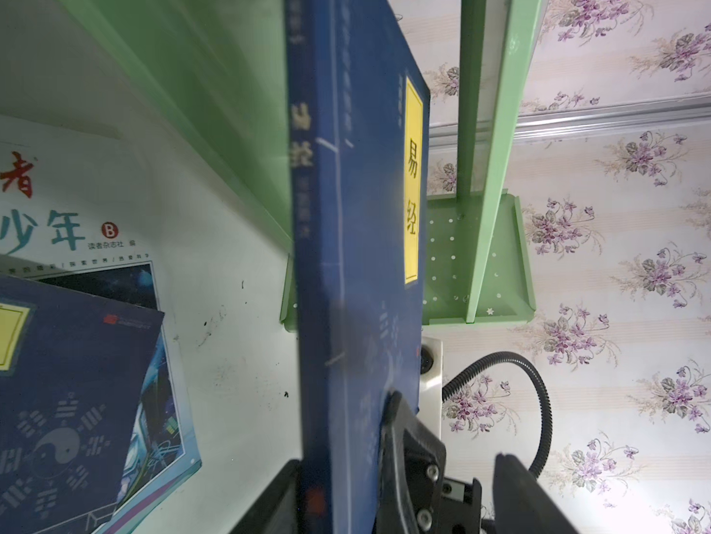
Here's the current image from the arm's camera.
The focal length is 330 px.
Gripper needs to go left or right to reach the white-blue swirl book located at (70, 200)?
left
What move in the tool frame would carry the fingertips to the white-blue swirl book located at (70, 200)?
20.8 centimetres left, then 4.0 centimetres up, then 14.8 centimetres forward
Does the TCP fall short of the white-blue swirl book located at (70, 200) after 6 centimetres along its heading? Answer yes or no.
yes
